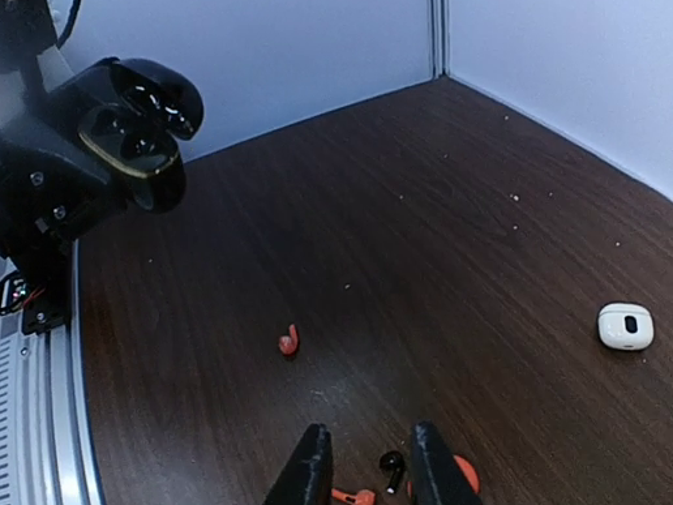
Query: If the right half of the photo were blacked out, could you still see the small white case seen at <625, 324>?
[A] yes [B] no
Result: [B] no
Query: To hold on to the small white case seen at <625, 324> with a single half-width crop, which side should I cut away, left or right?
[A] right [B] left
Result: [B] left
